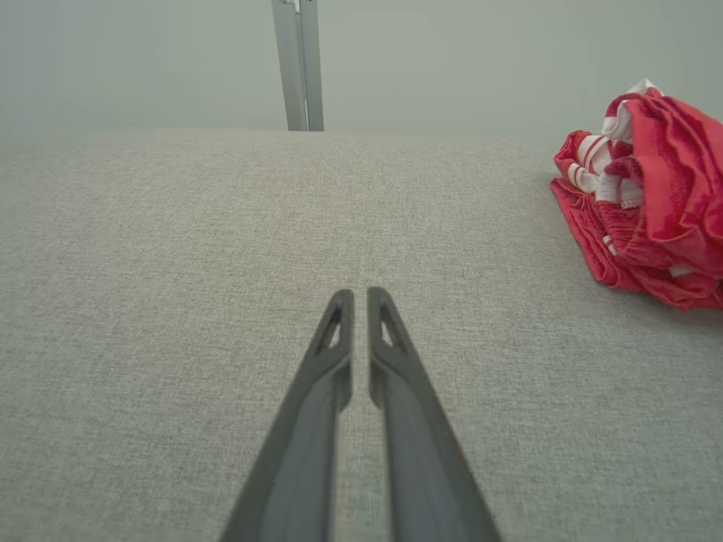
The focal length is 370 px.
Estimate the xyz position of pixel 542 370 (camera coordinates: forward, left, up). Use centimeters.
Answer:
(18.4, -8.8, -4.9)

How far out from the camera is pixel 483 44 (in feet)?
2.08

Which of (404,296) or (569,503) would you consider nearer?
(569,503)

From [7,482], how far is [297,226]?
198 millimetres

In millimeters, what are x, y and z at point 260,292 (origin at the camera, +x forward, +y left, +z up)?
(216, 59, -13)

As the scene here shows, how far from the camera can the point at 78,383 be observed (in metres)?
0.17

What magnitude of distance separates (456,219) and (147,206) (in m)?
0.23

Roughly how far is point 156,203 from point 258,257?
4.52 inches

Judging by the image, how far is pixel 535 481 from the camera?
15.0 centimetres

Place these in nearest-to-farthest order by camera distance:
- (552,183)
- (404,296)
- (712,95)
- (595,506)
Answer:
(595,506)
(404,296)
(552,183)
(712,95)

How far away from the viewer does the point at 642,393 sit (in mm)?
177

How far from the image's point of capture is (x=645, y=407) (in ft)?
0.57

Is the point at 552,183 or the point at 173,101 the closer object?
the point at 552,183

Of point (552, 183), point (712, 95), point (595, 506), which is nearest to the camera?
point (595, 506)

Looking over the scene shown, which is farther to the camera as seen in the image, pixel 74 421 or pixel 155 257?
pixel 155 257

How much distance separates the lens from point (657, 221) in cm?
18.6

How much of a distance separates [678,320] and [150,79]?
34.26 inches

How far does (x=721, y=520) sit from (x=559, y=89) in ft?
2.32

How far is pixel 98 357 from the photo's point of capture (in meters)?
0.18

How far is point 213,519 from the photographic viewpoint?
0.457 feet

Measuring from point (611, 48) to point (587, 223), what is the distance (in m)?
0.56

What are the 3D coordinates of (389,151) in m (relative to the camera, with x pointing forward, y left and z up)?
(0.369, -0.028, 0.118)

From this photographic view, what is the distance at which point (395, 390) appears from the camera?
72 mm
